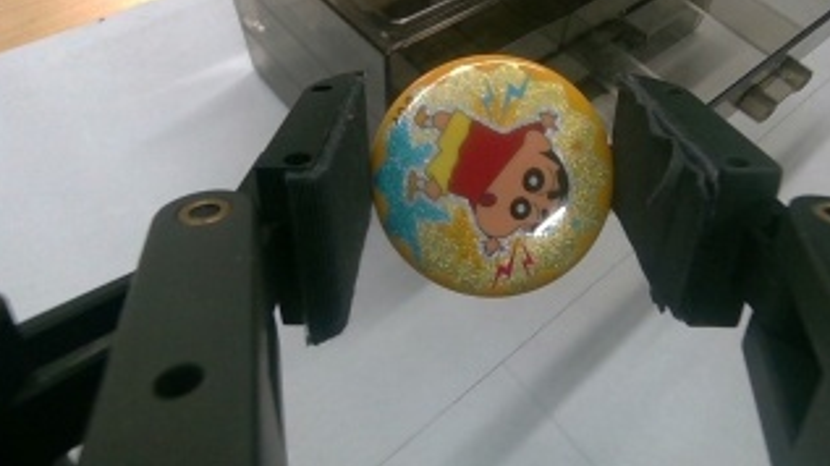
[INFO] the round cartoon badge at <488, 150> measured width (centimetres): 4.1
